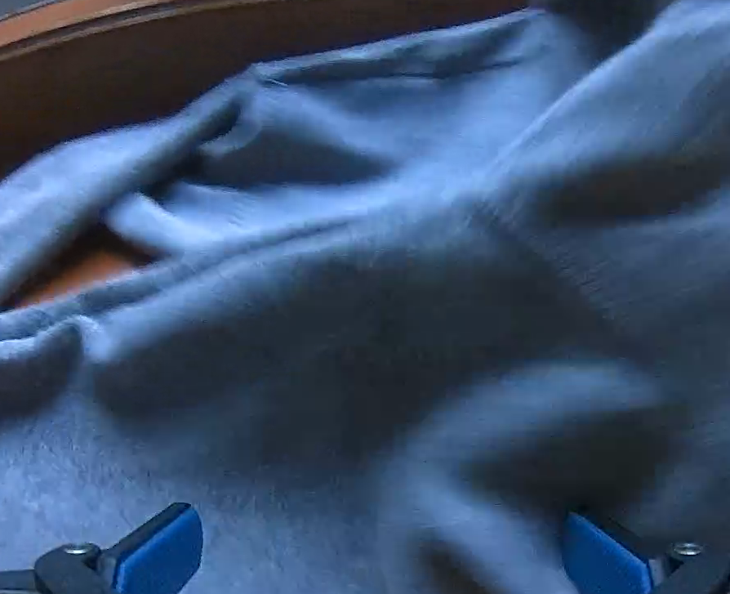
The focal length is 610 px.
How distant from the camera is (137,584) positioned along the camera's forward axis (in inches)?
3.71

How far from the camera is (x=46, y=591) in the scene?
0.252ft

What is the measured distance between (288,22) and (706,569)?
1.247 ft

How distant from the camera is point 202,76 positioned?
39.3cm

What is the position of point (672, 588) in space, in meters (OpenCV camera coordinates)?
(0.046, 0.042, 0.074)

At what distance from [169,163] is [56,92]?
19.0 cm

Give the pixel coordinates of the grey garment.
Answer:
(287,333)

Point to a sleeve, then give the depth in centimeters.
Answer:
(42, 219), 28.8 centimeters

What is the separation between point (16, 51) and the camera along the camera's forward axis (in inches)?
15.02

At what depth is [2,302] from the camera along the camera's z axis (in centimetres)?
27.9

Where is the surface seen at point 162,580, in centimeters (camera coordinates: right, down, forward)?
(-4.0, 5.4, 10.5)

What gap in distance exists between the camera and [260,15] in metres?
0.37

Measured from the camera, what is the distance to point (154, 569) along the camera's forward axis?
103mm

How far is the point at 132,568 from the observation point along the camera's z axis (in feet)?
0.31
